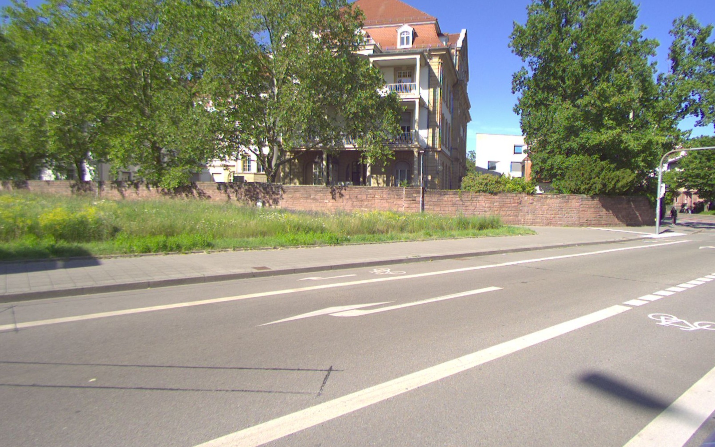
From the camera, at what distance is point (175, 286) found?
8317mm

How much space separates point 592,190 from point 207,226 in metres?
27.8

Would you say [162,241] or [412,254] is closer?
[162,241]

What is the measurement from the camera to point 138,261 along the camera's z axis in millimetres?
9944

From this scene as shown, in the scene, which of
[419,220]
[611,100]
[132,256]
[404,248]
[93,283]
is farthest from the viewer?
[611,100]

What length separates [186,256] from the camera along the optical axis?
431 inches

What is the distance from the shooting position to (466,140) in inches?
2552

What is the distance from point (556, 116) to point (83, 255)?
38.0 m

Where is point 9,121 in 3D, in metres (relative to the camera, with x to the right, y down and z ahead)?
(-29.17, -8.29, 38.11)

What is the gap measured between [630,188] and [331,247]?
31661 mm

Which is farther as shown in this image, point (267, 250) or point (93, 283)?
point (267, 250)

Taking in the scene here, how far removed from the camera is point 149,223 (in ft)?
42.3

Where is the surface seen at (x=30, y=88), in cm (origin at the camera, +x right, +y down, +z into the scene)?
(-2293, -913, 3173)

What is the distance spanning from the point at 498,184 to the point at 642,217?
14207 mm

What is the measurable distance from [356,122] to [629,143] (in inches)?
761

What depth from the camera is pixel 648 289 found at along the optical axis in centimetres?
814

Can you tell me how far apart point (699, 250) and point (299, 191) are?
2358 cm

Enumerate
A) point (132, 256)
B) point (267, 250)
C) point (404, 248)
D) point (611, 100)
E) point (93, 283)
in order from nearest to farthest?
point (93, 283)
point (132, 256)
point (267, 250)
point (404, 248)
point (611, 100)

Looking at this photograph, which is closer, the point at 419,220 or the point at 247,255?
the point at 247,255

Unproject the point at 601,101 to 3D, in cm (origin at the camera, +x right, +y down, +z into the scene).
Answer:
(1780, -853, 3101)

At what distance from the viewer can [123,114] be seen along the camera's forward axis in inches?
1529

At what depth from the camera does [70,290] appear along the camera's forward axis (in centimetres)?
752

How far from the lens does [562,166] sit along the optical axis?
3280 centimetres
